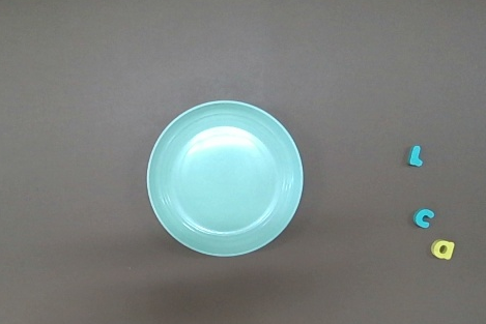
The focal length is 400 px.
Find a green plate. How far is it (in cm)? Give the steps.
Location: (224, 169)
Endpoints: (147, 179), (302, 179)
Span in pixels = 302 - 147 = 155 px
True span ≈ 19.5 cm
Depth = focal length × true span / span in pixels = 400 × 19.5 / 155 = 50.3 cm
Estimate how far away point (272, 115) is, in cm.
52.0
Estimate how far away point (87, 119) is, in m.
0.527
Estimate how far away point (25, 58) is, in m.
0.519
